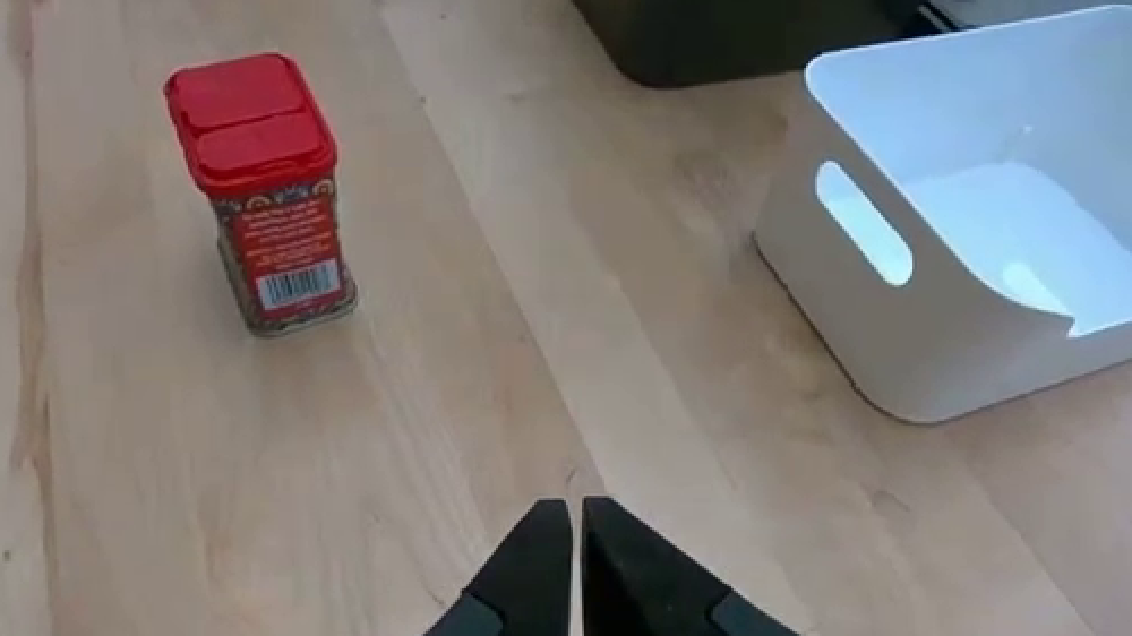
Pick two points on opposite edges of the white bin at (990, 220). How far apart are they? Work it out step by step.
True span: about 15.5 cm
Edge pixels: (968, 32), (1029, 389)
Span in pixels = sqrt((1029 - 968)^2 + (389 - 32)^2) = 362 px
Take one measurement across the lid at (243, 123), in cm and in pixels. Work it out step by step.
True span: about 4.6 cm
Edge pixels: (182, 140), (315, 105)
Span in pixels = sqrt((315 - 182)^2 + (140 - 105)^2) = 138 px
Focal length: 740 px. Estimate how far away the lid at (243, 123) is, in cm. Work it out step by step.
Depth = focal length * true span / span in pixels = 740 * 4.6 / 138 = 24.7 cm
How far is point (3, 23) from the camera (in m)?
0.399
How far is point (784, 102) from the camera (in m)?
0.410
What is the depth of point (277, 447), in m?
0.271
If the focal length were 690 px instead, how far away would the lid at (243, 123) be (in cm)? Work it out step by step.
Depth = focal length * true span / span in pixels = 690 * 4.6 / 138 = 23.0 cm
